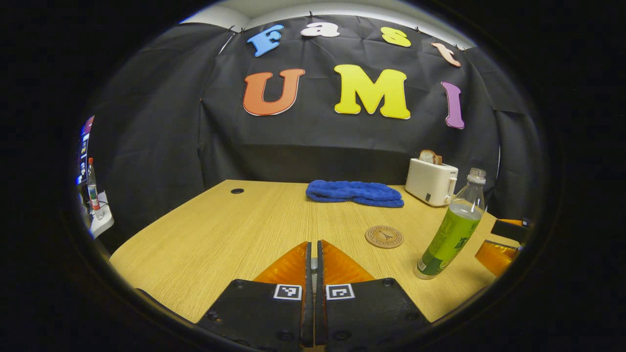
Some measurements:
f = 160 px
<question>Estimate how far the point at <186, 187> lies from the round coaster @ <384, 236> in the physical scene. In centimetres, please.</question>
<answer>86.9 cm</answer>
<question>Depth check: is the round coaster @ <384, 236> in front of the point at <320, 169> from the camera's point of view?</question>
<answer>yes</answer>
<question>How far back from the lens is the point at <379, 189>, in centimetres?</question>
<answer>50.8 cm</answer>
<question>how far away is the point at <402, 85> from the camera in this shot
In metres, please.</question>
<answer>0.487 m</answer>
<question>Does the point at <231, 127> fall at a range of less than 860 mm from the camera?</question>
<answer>yes</answer>
